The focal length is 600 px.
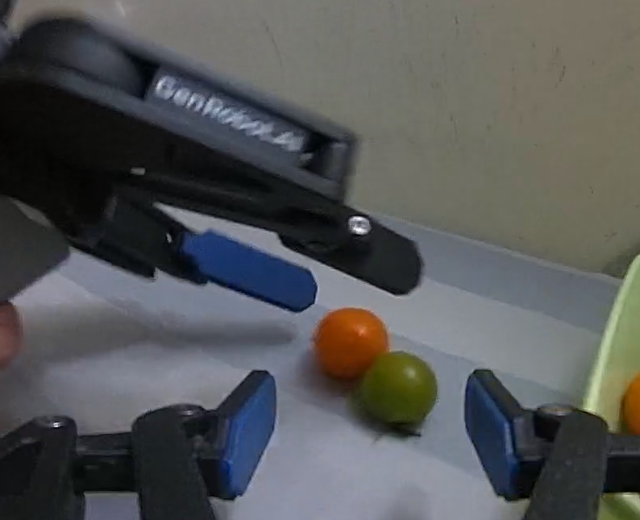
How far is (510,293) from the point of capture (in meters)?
0.320

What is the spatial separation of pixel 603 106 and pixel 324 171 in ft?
0.801

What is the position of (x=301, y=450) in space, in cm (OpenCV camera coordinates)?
(-0.7, 7.0, 21.1)

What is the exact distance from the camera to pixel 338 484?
196 millimetres

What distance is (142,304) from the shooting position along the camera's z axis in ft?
0.972

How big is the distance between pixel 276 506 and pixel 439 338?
125mm

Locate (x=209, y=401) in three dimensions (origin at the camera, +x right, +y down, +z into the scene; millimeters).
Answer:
(-45, 57, 234)

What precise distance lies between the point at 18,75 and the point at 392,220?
32.0 cm

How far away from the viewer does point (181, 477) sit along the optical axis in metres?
0.075

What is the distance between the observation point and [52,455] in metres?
0.077

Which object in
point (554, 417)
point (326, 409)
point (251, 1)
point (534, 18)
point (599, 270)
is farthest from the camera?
point (251, 1)

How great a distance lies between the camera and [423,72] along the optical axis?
13.65 inches

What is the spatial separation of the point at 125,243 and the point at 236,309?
112mm

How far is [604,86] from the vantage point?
11.64 inches

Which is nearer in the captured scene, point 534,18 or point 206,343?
point 206,343

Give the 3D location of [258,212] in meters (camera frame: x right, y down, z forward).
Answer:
(-0.015, -0.012, 0.145)

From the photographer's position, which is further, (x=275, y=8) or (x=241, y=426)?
(x=275, y=8)

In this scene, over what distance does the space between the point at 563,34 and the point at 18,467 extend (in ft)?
1.060

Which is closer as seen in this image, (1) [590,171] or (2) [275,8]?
(1) [590,171]

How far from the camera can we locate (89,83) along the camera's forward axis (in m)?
0.099

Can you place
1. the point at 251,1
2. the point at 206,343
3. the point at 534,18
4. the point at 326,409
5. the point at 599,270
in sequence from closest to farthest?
the point at 326,409 < the point at 206,343 < the point at 534,18 < the point at 599,270 < the point at 251,1

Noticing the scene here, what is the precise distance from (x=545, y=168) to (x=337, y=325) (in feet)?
0.603

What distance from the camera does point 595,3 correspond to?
0.913 ft
